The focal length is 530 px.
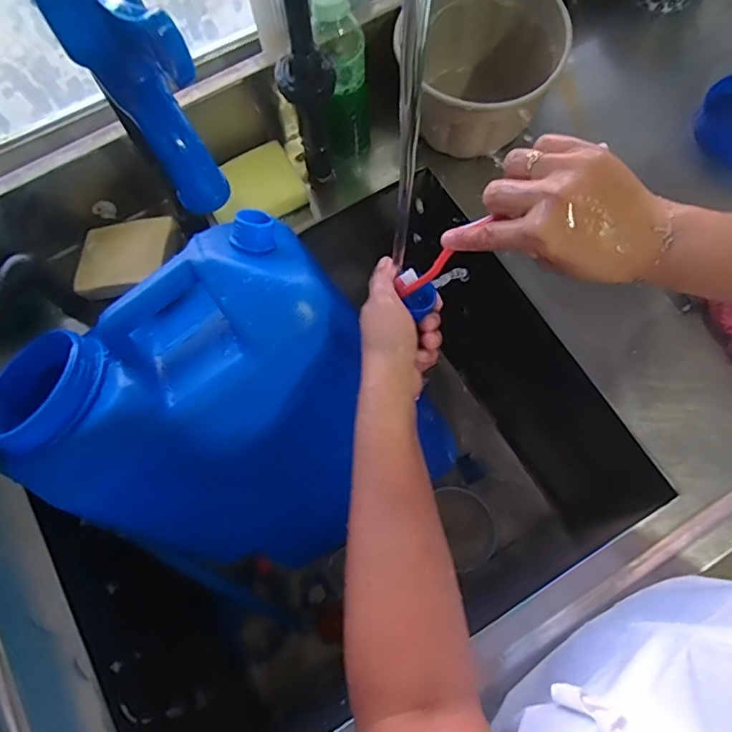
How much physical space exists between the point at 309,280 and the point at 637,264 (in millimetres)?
246

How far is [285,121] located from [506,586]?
0.714m

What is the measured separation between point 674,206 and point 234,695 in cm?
74.9

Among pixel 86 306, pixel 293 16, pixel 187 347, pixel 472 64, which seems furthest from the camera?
pixel 472 64

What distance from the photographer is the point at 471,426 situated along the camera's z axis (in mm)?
884

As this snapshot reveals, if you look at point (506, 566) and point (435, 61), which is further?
point (506, 566)

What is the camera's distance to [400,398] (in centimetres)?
38.8

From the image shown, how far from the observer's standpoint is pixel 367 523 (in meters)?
0.350

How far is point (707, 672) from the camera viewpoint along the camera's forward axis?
0.222 m

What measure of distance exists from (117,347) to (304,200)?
253mm

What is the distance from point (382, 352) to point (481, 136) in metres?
0.302

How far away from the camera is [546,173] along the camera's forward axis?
33.5 centimetres

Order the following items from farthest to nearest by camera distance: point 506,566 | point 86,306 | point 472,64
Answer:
point 506,566
point 472,64
point 86,306

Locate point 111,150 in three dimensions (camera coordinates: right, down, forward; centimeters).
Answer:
(-24.2, -20.4, 50.3)

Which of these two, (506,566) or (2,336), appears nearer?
(2,336)

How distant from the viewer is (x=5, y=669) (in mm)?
466

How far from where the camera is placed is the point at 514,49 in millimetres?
593

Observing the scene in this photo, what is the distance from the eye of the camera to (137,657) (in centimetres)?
53.7

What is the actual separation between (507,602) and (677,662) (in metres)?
0.598

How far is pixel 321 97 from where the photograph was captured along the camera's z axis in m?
0.485

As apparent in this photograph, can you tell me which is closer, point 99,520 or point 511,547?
point 99,520

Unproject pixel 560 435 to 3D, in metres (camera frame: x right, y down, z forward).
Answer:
(0.273, 0.097, 0.746)

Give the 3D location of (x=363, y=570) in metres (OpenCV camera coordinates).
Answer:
(-0.002, 0.130, 0.337)
